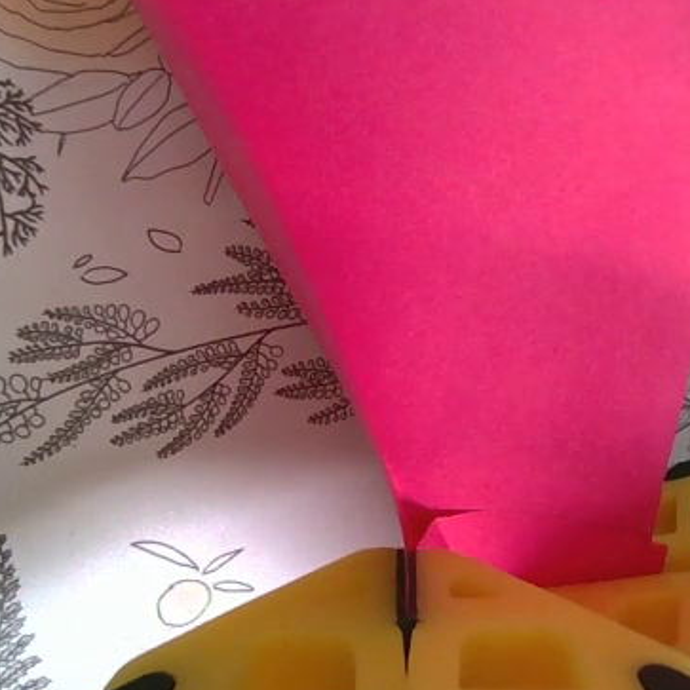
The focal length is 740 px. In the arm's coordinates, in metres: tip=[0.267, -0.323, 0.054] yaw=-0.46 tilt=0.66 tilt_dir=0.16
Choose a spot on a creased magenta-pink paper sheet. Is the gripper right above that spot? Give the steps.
Creased magenta-pink paper sheet: pixel (464, 75)
Going straight down, the gripper lands at: (283, 500)
Error right in the picture ~ 0.006 m
Error up in the picture ~ 0.063 m
Picture right, in the arm's axes = (cos(yaw), sin(yaw)) = (cos(-0.46), sin(-0.46)) = (0.896, -0.444)
Picture up, in the arm's axes = (-sin(yaw), cos(yaw)) = (0.444, 0.896)
Move = error right * picture right + error up * picture up = 0.006 * (0.896, -0.444) + 0.063 * (0.444, 0.896) = (0.033, 0.054) m
Target = tip + move = (0.267, -0.323) + (0.033, 0.054) = (0.300, -0.269) m
Length of the move = sqrt(0.033**2 + 0.054**2) = 0.063 m
Lined up (within 0.02 m)? 0.063 >= 0.02, so no
